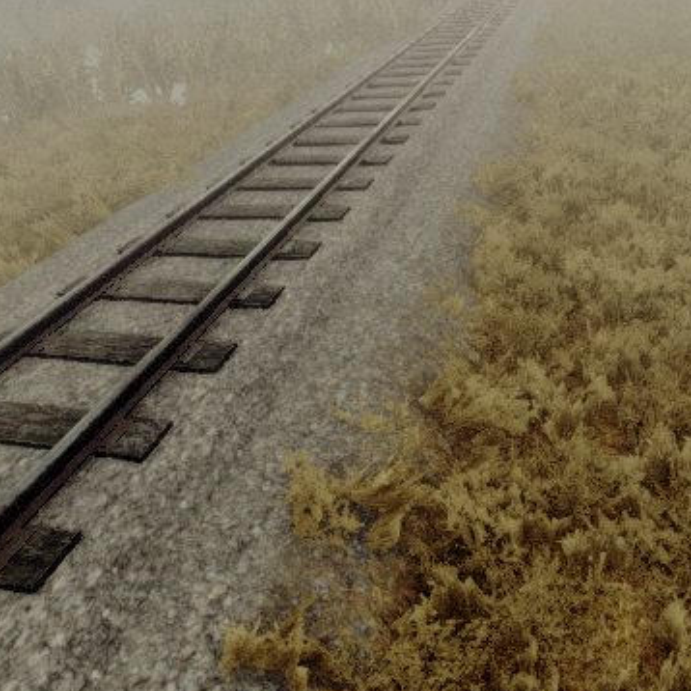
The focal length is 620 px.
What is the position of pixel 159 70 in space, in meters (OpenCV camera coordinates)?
(-5.28, -8.04, 18.43)

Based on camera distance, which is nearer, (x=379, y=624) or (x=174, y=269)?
(x=379, y=624)

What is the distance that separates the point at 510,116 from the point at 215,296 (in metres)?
7.99

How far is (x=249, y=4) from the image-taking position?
86.5 feet

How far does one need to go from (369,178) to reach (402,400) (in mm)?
4621

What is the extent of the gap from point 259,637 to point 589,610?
6.73 feet

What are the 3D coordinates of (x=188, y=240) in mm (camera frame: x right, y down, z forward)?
(-1870, -1313, 7819)

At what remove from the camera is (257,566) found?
13.0 feet

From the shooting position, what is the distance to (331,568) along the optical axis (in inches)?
156

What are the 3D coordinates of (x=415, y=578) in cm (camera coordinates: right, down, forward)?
(49, 154, 417)

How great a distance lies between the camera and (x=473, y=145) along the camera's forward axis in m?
10.1

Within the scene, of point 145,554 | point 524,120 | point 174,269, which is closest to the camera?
point 145,554

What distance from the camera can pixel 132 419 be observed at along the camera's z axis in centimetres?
504

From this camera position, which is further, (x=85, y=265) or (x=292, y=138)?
(x=292, y=138)

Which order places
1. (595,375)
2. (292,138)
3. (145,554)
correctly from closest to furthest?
(145,554) < (595,375) < (292,138)

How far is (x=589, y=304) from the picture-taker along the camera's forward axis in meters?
6.24

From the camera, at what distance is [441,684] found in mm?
3368

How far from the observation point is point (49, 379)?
5807 mm

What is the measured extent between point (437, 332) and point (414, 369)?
64 cm

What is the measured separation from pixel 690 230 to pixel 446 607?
5.57 m

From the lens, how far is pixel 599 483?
4187 mm

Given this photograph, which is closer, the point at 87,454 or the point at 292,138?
the point at 87,454

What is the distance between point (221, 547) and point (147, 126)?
1219cm
